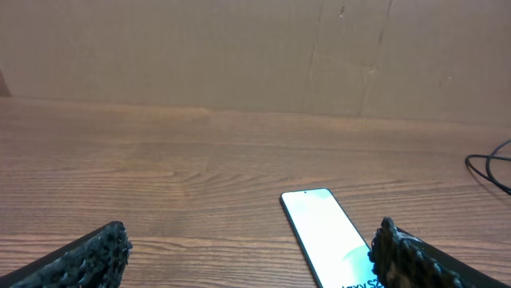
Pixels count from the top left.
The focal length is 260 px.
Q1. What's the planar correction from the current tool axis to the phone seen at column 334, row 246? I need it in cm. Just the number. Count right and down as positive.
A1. 9.0, 16.3

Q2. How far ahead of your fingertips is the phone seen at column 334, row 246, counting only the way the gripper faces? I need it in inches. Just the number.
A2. 5.7

